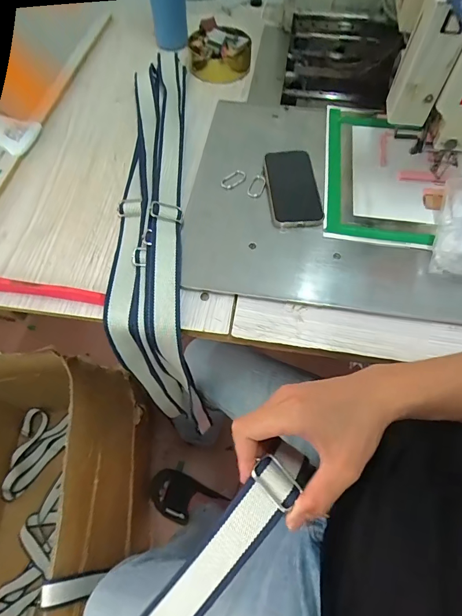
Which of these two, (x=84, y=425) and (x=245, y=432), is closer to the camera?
(x=245, y=432)

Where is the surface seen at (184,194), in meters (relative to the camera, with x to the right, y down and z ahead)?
(-0.066, -0.161, 0.521)

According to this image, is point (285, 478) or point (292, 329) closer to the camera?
point (285, 478)

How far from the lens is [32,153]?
0.59 m

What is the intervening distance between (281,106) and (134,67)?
28.4cm

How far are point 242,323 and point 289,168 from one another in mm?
246

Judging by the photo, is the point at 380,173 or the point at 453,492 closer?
the point at 453,492

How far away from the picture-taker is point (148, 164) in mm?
559

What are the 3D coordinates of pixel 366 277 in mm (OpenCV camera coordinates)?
(175, -39, 475)

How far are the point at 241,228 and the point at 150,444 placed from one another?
0.77m

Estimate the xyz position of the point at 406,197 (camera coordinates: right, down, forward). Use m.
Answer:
(0.260, -0.163, 0.543)

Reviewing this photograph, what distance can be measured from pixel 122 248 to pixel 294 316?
245 mm

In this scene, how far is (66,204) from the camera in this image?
1.803ft

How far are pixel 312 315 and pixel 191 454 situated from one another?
0.78 m

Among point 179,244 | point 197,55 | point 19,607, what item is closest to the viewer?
point 179,244

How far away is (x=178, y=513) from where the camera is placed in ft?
3.10

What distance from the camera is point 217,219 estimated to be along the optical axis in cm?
52.2

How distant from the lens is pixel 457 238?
0.44m

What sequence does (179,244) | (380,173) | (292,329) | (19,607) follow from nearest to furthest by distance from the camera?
(292,329), (179,244), (380,173), (19,607)

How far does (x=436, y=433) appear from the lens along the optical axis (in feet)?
1.14

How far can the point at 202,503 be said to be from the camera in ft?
3.12

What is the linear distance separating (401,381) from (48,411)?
1.05 metres

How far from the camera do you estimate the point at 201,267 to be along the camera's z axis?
0.48 m
